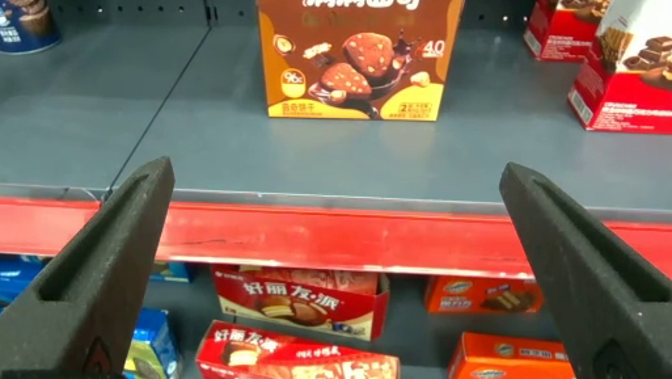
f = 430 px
Input: How far back from point (603,248) is the brown cookie box at (366,29) along the optical axis? (in centimeters) Tell me briefly.
Output: 20.2 centimeters, approximately.
Input: How far back from point (109,169) is point (449,358) along the optical axis? (in centimeters) Tell me briefly.
Output: 35.4 centimeters, approximately.
Input: How far back from point (79,269) is point (17,116) along the optical axis? (in centimeters) Tell me briefly.
Output: 26.5 centimeters, approximately.
Input: How far back from point (609,378) is point (117,58) along the optical axis? (in centimeters) Tell me briefly.
Output: 35.1 centimeters, approximately.
Input: Estimate the real-world distance between point (117,58) and the brown cookie box at (366,29). (in centimeters) Tell me briefly.
Output: Somewhere around 28.8 centimeters.
